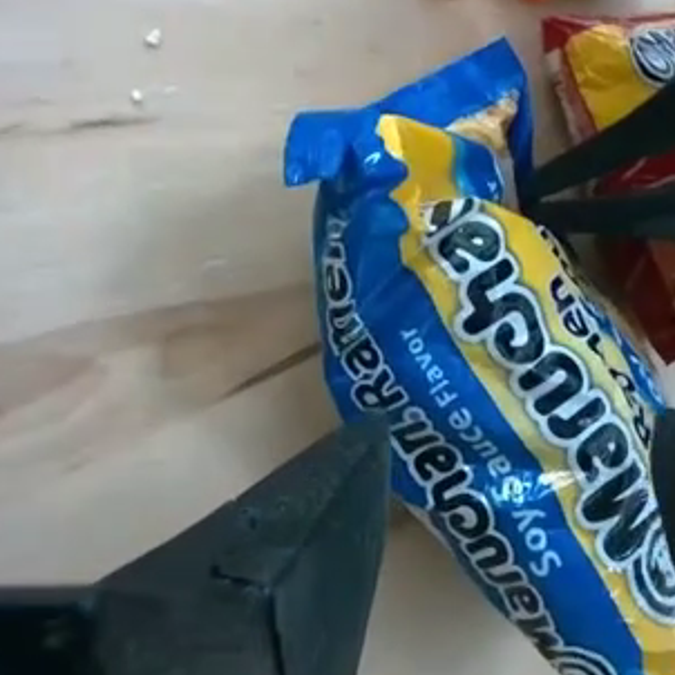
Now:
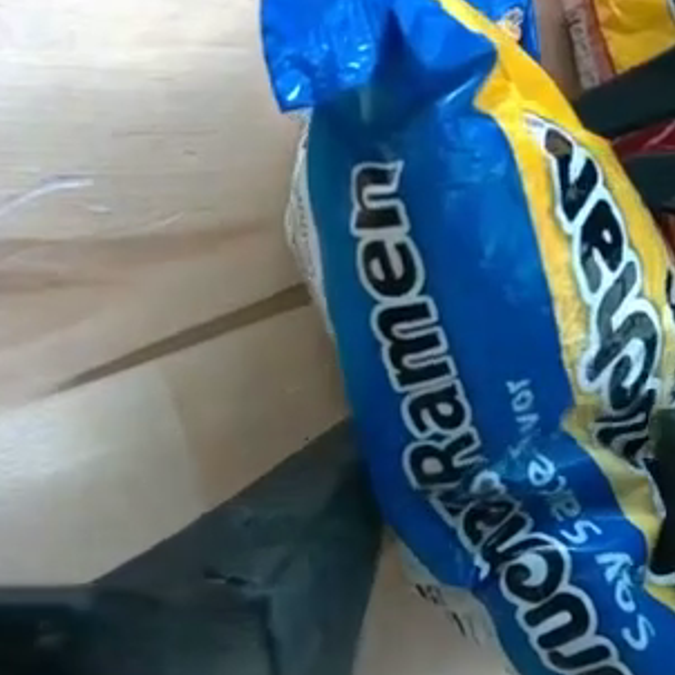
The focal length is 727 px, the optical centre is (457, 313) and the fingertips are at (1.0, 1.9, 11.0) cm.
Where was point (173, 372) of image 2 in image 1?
[293, 380]
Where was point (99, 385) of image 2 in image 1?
[246, 393]
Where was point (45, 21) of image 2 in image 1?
[192, 154]
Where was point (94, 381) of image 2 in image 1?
[243, 390]
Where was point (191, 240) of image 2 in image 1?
[296, 290]
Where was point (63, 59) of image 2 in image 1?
[204, 178]
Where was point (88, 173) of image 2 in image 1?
[229, 253]
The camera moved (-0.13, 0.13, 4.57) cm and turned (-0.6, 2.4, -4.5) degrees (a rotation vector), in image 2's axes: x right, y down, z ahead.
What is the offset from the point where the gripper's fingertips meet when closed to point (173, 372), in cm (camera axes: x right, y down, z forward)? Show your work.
Same point in image 1: (293, 380)
Lens distortion: small
Without the rotation = (293, 380) rotated by (0.6, -2.4, 4.5) degrees = (256, 359)
Shift in x = 256 − 173 = 83 px
Pixels from centre = 256 − 457 = -201 px
Depth = (focal length × move right − pixels from centre × move ahead) / shift = (727 × (-0.13) − (-201) × 4.57) / 83 = (-94.51 − (-918.57)) / 83 = 824.06 / 83 = 9.9 cm
Right of the camera = (x − centre x) × depth / focal length = (173 − 457) × 9.9 / 727 = -3.9 cm
Down from the camera = (y − centre y) × depth / focal length = (372 − 313) × 9.9 / 727 = 0.8 cm
Offset = (right, down, depth) − fingertips = (-3.9, 0.8, 9.9) − (1.0, 1.9, 11.0) = (-4.9, -1.1, -1.1) cm
Between the fingers? maybe
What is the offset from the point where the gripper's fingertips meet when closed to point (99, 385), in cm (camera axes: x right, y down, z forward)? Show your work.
Same point in image 1: (246, 393)
Lens distortion: small
Without the rotation = (246, 393) rotated by (0.6, -2.4, 4.5) degrees = (207, 368)
Shift in x = 207 − 99 = 108 px
Pixels from centre = 207 − 457 = -250 px
Depth = (focal length × move right − pixels from centre × move ahead) / shift = (727 × (-0.13) − (-250) × 4.57) / 108 = (-94.51 − (-1142.5)) / 108 = 1047.99 / 108 = 9.7 cm
Right of the camera = (x − centre x) × depth / focal length = (99 − 457) × 9.7 / 727 = -4.8 cm
Down from the camera = (y − centre y) × depth / focal length = (385 − 313) × 9.7 / 727 = 1.0 cm
Offset = (right, down, depth) − fingertips = (-4.8, 1.0, 9.7) − (1.0, 1.9, 11.0) = (-5.8, -0.9, -1.3) cm
Between the fingers? no
